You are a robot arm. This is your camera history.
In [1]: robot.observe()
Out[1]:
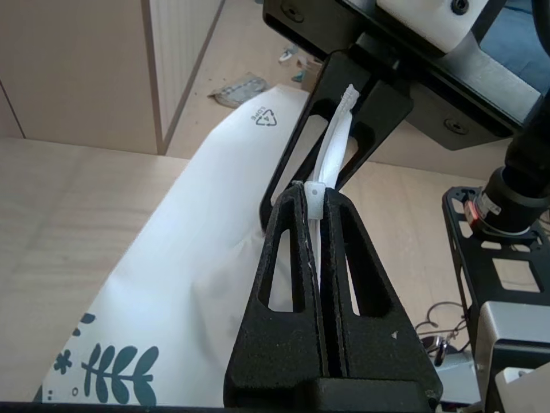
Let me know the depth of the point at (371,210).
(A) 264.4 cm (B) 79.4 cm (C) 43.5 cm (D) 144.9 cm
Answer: D
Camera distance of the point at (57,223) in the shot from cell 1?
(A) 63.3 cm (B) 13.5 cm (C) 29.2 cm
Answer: C
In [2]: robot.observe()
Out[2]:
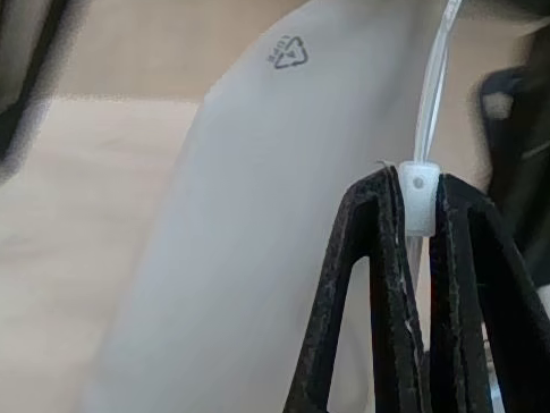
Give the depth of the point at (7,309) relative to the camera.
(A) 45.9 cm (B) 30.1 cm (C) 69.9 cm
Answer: B
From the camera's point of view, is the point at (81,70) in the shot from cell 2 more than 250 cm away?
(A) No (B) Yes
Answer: A
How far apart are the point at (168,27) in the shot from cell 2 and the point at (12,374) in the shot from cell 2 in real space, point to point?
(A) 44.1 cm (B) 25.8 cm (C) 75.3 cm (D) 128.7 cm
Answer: D
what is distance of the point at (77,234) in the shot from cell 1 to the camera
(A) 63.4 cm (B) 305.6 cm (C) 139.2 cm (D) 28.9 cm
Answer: D
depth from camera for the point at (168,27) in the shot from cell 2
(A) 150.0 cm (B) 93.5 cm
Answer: A
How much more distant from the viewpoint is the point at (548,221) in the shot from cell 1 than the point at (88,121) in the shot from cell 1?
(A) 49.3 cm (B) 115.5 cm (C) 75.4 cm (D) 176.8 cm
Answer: B
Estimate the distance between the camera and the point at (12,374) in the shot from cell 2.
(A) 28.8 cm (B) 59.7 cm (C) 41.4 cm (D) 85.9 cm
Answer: A
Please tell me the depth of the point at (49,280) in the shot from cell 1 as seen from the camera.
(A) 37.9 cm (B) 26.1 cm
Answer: B
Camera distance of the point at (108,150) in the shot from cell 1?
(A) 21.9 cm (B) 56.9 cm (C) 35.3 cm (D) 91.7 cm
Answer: C
